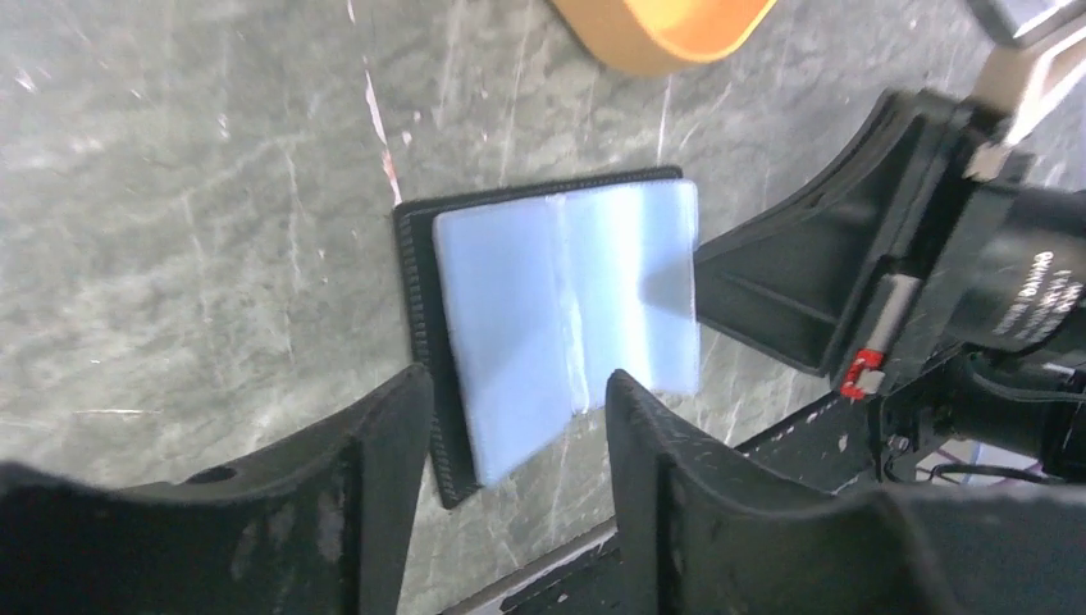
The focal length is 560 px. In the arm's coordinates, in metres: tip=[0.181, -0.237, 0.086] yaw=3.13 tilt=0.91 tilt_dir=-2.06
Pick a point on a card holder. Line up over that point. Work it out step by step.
Card holder: pixel (413, 217)
Where the gripper would land: (428, 336)
Gap right in the picture ≈ -0.006 m
Gap up in the picture ≈ 0.046 m
Picture right, in the arm's axes = (cos(yaw), sin(yaw)) = (cos(3.13), sin(3.13)) = (-1.000, 0.012)
Picture up, in the arm's axes = (-sin(yaw), cos(yaw)) = (-0.012, -1.000)
Move = gap right × picture right + gap up × picture up = -0.006 × (-1.000, 0.012) + 0.046 × (-0.012, -1.000) = (0.005, -0.046) m
Goal = tip + move = (0.181, -0.237) + (0.005, -0.046) = (0.186, -0.283) m
Distance to move = √(0.005² + (-0.046)²) = 0.046 m
Lined up already (within 0.02 m)? 0.046 ≥ 0.02, so no
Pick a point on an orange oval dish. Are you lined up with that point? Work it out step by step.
Orange oval dish: pixel (649, 37)
Where the gripper would land: (428, 336)
Gap right in the picture ≈ 0.069 m
Gap up in the picture ≈ 0.111 m
Picture right, in the arm's axes = (cos(yaw), sin(yaw)) = (cos(3.13), sin(3.13)) = (-1.000, 0.012)
Picture up, in the arm's axes = (-sin(yaw), cos(yaw)) = (-0.012, -1.000)
Move = gap right × picture right + gap up × picture up = 0.069 × (-1.000, 0.012) + 0.111 × (-0.012, -1.000) = (-0.070, -0.110) m
Goal = tip + move = (0.181, -0.237) + (-0.070, -0.110) = (0.111, -0.347) m
Distance to move = √((-0.070)² + (-0.110)²) = 0.130 m
Lined up (within 0.02 m)? 0.130 ≥ 0.02, so no
